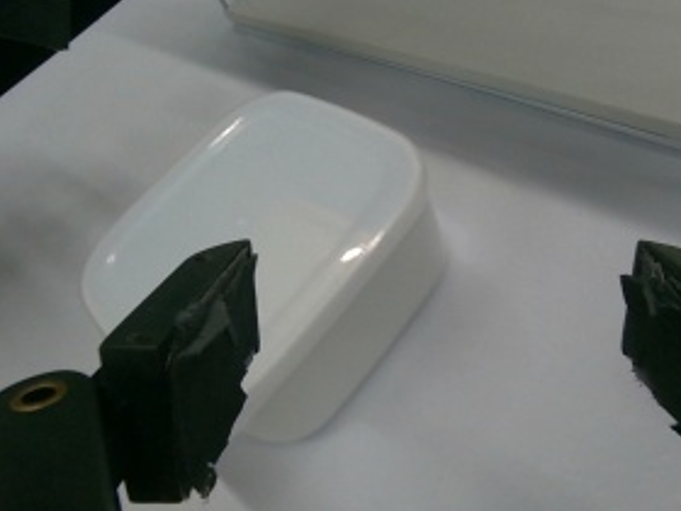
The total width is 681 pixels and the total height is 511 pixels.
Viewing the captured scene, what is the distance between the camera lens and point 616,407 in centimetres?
18.0

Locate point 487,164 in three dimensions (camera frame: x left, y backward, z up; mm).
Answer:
(-74, -257, 46)

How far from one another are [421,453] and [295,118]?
0.145 metres

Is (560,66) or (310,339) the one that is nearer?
(310,339)

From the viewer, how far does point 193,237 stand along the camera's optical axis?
0.696 ft

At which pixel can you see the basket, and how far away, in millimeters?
[563,35], 262 millimeters

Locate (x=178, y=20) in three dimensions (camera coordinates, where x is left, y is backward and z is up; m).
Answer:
(0.135, -0.456, 0.198)

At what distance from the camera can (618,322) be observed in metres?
0.194

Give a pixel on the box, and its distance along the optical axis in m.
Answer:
[280, 232], 0.196 m

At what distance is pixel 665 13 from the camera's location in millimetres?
243

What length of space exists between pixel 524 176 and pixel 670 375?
17.7 centimetres

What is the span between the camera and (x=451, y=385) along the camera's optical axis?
207 mm

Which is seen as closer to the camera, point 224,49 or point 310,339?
point 310,339

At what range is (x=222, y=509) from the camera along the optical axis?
21.8 cm

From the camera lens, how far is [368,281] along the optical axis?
0.195 metres

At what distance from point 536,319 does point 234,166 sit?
139mm

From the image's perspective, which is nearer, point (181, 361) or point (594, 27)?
point (181, 361)

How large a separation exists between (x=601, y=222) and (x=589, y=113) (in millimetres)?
58

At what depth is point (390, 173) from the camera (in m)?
0.190
